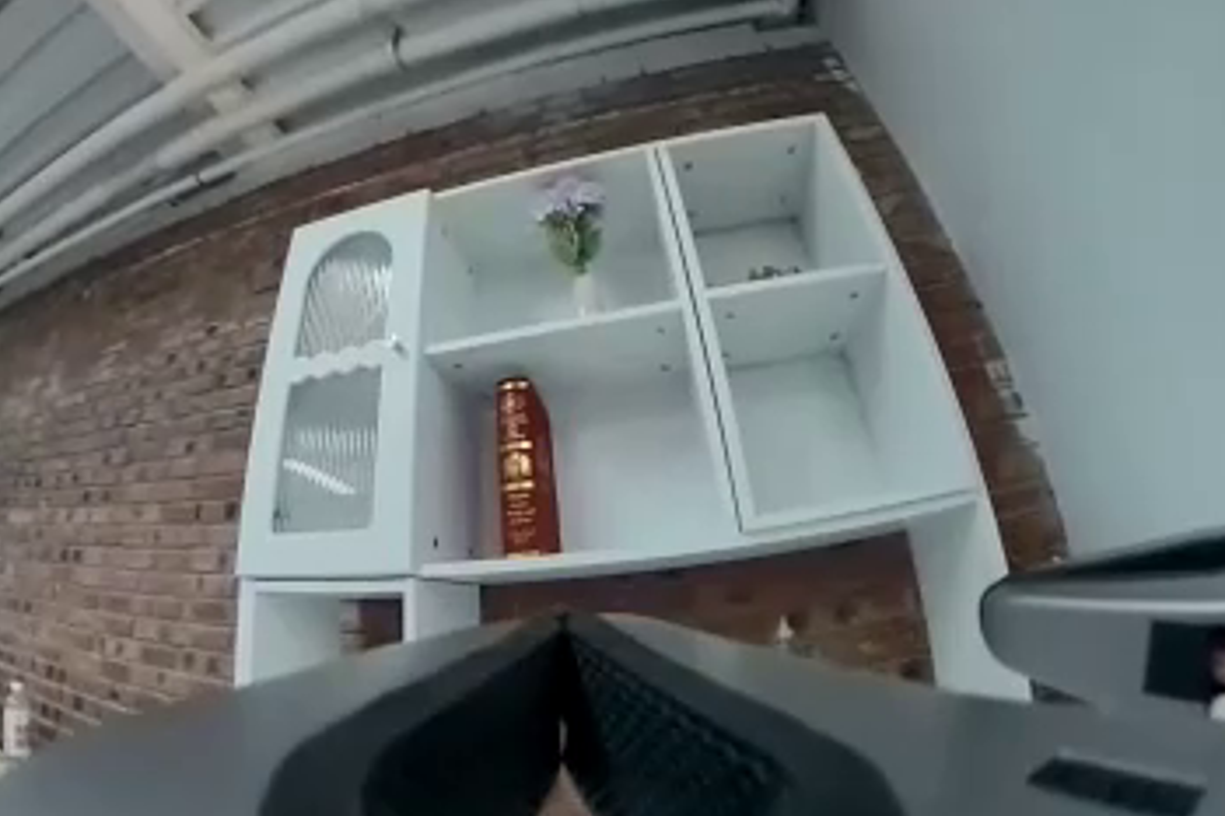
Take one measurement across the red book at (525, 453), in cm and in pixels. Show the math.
Actual size ≈ 25.5 cm
Endpoints: (523, 379), (529, 554)
Size in pixels = √((529 - 523)² + (554 - 379)²) = 175 px
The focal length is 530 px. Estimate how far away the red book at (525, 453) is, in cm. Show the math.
Depth = focal length × actual size / size in pixels = 530 × 25.5 / 175 = 77.2 cm
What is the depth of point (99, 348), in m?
1.581
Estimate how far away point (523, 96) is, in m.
1.440
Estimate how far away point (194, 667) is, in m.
0.971
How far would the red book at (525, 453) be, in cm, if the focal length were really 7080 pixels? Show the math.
Depth = focal length × actual size / size in pixels = 7080 × 25.5 / 175 = 1031.7 cm
